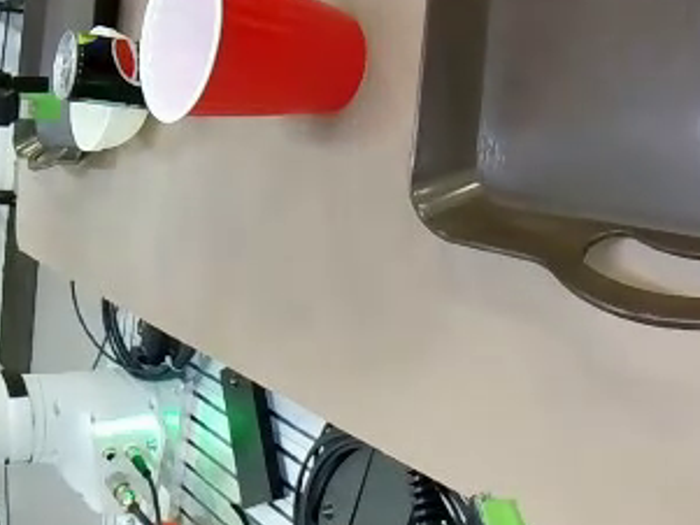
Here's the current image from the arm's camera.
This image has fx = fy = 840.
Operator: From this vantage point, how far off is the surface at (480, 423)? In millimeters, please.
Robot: ~400 mm
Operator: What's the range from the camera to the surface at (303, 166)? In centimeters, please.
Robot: ~52.9 cm
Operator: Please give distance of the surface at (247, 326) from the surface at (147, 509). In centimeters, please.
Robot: ~47.0 cm
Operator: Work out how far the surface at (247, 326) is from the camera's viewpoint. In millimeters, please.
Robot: ~578 mm
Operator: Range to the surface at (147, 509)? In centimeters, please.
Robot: ~94.3 cm
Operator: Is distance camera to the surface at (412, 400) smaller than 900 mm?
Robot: yes
